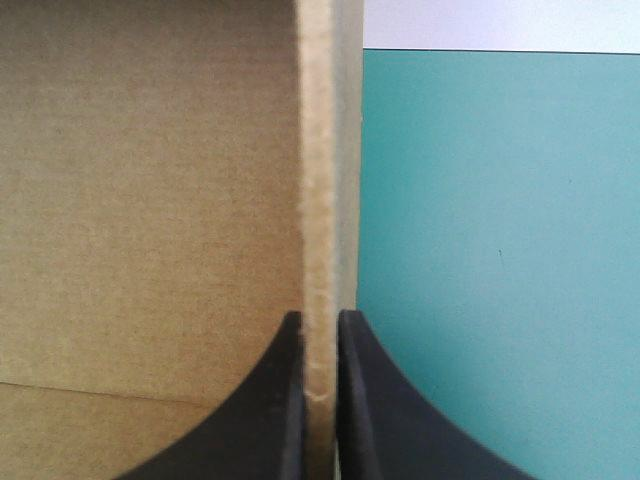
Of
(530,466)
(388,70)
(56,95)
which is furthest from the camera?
(388,70)

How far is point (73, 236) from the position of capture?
0.624 ft

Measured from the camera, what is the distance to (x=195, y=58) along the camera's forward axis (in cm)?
17.1

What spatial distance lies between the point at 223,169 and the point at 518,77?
0.386 metres

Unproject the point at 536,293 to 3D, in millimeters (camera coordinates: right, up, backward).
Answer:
(175, -62, -400)

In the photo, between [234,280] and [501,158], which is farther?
[501,158]

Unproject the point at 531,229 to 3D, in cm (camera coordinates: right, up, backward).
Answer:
(17.9, -1.1, -41.9)

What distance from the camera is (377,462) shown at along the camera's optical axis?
0.063 m

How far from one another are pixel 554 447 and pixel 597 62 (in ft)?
1.081

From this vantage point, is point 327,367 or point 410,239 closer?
point 327,367

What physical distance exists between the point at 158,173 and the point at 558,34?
0.426 m

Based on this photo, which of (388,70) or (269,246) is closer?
(269,246)

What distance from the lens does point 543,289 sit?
15.73 inches

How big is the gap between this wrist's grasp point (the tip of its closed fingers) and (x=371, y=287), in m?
0.327

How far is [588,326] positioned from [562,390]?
0.173ft

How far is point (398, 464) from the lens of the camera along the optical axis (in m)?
0.062

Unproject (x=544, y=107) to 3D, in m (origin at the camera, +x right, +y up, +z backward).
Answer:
(0.205, 0.099, -0.453)

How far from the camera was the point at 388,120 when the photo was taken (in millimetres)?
502

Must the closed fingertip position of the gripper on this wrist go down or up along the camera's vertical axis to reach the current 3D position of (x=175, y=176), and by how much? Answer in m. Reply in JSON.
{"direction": "up", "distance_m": 0.047}

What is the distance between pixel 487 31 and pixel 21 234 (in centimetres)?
44.6

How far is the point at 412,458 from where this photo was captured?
0.064m

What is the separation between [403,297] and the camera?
433 mm

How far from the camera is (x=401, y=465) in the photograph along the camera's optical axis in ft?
0.204

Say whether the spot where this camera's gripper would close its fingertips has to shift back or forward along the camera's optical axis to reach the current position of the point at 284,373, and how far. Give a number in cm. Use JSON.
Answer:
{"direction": "back", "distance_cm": 3.4}

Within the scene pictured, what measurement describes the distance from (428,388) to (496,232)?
0.143 metres

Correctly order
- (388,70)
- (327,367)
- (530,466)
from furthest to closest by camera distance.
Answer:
(388,70) → (530,466) → (327,367)

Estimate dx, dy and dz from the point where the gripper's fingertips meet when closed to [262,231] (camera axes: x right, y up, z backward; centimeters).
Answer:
(-2.2, 2.7, -5.9)
